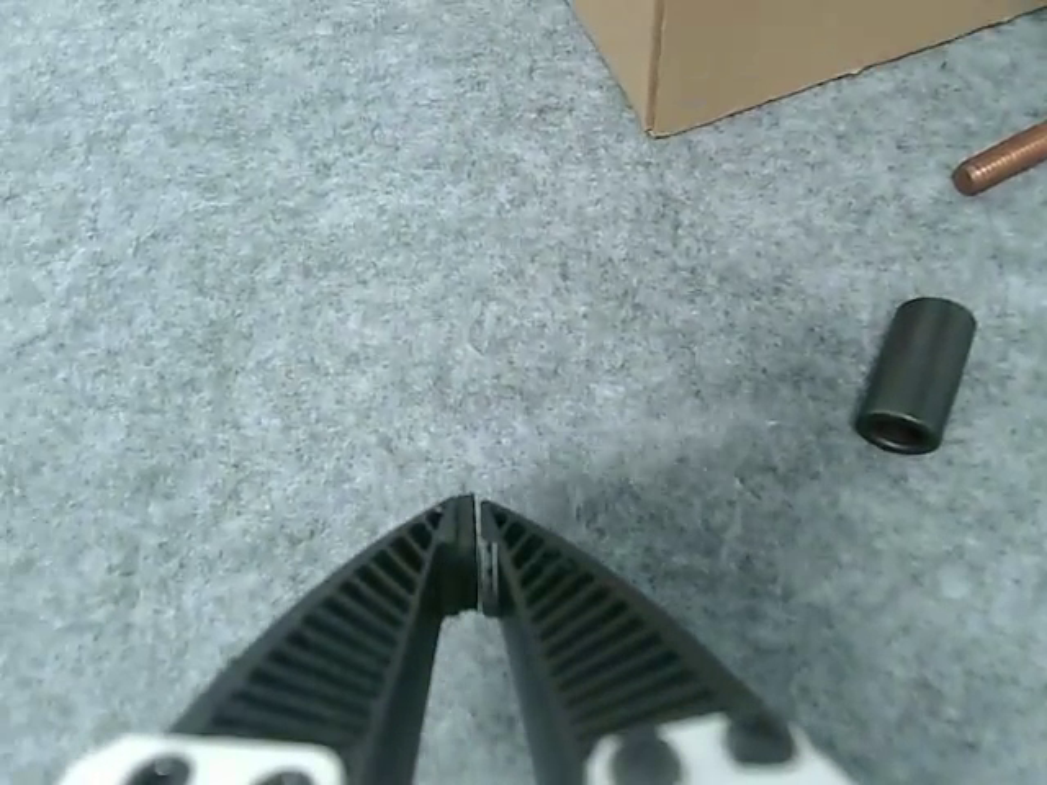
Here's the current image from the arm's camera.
Query: Length of the sleeve (longest side)?
Result: Approximately 0.03 meters.
Query: Where along the depth axis is the sleeve, counting from the camera?
Result: Approximately 0.15 meters.
